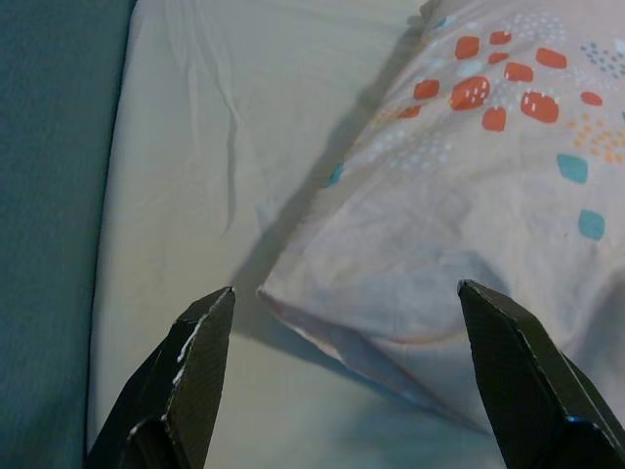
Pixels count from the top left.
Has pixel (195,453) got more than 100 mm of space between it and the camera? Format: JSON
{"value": false}
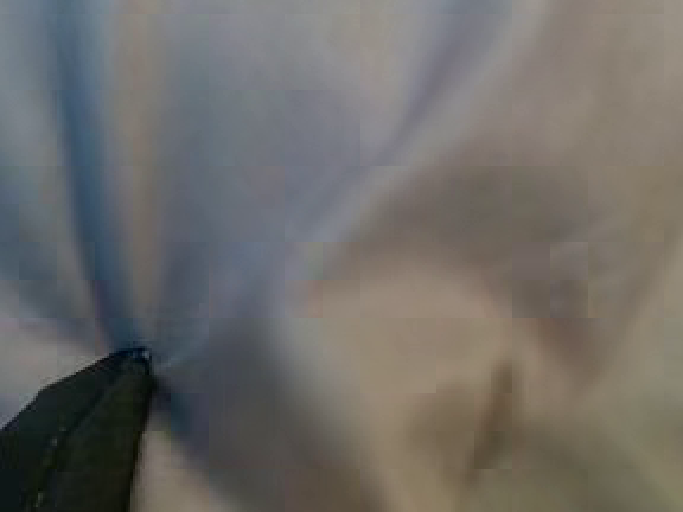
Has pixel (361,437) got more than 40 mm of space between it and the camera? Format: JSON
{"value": true}
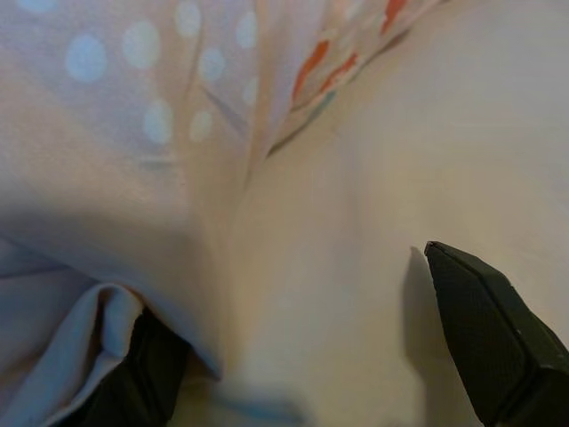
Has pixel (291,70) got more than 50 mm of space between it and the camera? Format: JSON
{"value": true}
